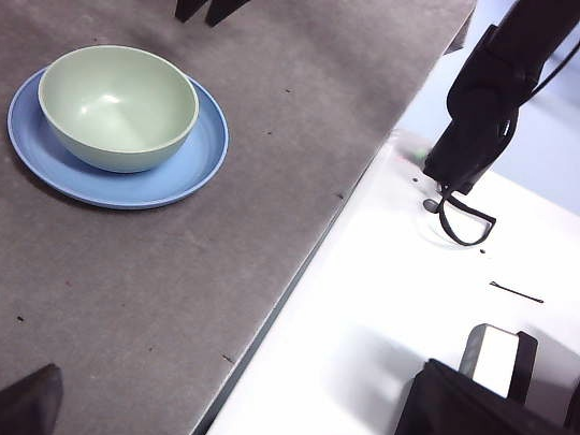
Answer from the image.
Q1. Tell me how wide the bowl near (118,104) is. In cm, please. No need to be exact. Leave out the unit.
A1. 13

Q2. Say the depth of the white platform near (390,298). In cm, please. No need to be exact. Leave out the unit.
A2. 45

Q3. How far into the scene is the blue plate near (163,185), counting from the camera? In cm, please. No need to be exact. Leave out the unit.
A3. 46

